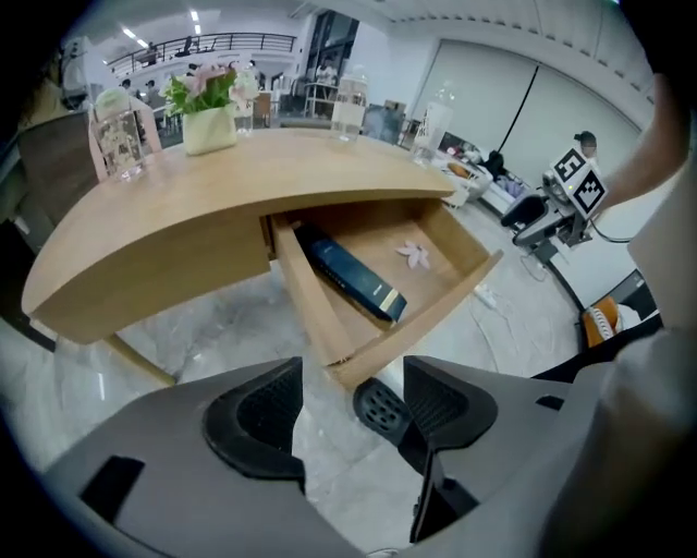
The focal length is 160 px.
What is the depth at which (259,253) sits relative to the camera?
0.190m

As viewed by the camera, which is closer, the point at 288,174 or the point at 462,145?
the point at 288,174

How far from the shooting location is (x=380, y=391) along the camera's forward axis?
0.374 m

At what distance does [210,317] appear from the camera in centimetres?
43.4

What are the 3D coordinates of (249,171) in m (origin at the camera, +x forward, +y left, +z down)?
(0.153, 0.119, -0.122)

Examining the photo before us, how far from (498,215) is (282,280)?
324.1cm

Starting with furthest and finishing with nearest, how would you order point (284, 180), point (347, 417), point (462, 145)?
point (462, 145) > point (347, 417) > point (284, 180)

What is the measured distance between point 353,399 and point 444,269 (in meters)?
0.396

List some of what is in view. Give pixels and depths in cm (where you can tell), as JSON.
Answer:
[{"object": "shoe", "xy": [383, 410], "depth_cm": 34.2}, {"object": "flower vase", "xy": [207, 120]}]

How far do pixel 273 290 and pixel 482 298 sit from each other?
3.227 feet

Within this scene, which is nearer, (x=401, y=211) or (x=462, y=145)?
(x=401, y=211)

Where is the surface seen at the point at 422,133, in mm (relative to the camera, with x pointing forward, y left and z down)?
(302, -164, -344)

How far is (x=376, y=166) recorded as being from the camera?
24.4 cm

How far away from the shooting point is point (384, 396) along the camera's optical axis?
14.46 inches

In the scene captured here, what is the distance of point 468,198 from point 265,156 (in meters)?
2.459

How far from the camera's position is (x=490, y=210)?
6.983 feet

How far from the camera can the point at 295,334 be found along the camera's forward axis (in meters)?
0.484

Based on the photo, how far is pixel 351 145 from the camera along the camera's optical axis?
33.2cm
